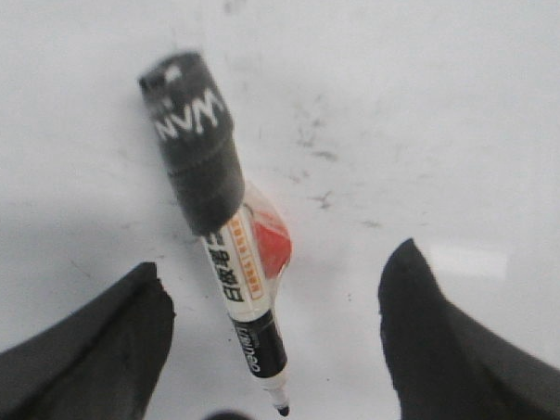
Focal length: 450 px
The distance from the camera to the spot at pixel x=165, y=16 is 12.4 centimetres.
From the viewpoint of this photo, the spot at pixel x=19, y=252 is 17.4 centimetres away.
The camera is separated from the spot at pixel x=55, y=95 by 13.9 centimetres.
